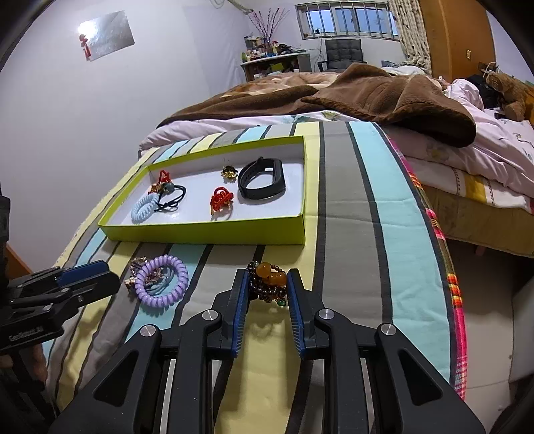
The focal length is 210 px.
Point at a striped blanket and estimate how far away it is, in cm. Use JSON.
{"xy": [375, 255], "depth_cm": 14.5}
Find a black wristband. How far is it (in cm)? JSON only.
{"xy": [254, 168], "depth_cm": 25.1}
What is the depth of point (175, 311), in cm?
14.9
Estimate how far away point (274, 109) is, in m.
0.664
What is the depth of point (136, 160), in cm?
121.4
